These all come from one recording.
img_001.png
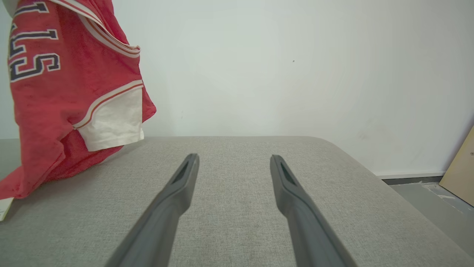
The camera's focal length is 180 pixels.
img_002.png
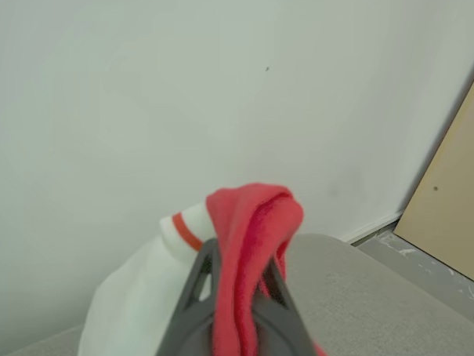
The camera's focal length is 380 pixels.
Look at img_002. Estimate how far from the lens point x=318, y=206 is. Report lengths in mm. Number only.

888

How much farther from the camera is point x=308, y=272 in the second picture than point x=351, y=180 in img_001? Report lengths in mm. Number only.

181

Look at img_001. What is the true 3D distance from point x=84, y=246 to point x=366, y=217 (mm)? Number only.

362

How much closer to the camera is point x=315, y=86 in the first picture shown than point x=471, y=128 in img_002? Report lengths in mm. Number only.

490

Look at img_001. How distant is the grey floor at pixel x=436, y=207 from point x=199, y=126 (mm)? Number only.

1076

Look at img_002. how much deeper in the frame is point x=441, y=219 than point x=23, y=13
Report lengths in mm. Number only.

890

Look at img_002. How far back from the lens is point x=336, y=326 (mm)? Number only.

418

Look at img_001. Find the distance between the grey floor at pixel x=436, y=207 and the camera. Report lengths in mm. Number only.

749

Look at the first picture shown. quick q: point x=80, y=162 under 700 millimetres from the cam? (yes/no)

yes

